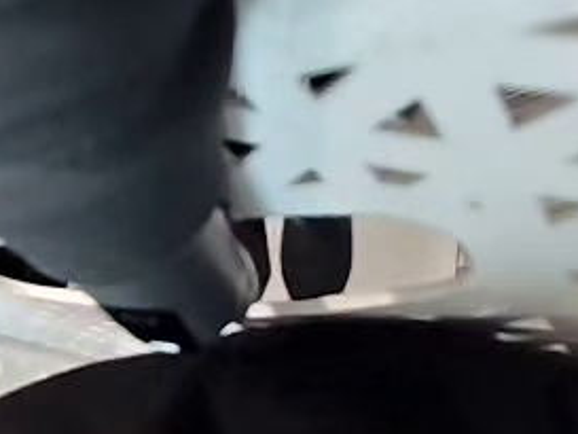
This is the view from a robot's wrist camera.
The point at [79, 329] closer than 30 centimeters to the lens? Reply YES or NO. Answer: YES
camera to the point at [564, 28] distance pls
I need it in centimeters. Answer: I'd estimate 7.8 centimeters.
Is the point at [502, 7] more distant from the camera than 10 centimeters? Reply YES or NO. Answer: NO
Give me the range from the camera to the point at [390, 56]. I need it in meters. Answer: 0.085 meters from the camera.
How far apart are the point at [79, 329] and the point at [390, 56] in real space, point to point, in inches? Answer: Straight line: 4.9 inches.
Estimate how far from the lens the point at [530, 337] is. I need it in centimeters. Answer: Around 14.6 centimeters.
